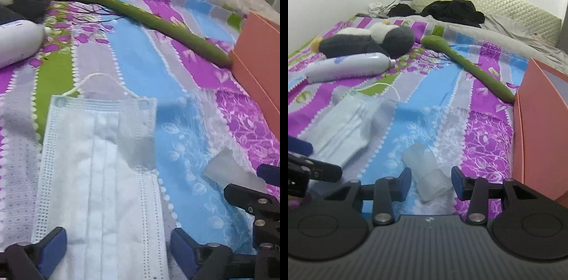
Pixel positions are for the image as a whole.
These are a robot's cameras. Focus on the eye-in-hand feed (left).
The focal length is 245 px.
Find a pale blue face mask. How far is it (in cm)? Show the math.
Pixel: (102, 196)
Opposite edges: (37, 200), (162, 199)
Size in pixels = sqrt((162 - 37)^2 + (200 - 199)^2) = 125 px
True size: about 9.5 cm
Distance = focal length * true size / size in pixels = 245 * 9.5 / 125 = 18.6 cm
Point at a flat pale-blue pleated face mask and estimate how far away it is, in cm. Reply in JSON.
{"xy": [103, 180], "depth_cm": 18.8}
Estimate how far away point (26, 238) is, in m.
0.156
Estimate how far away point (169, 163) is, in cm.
22.0
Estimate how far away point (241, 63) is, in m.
0.341
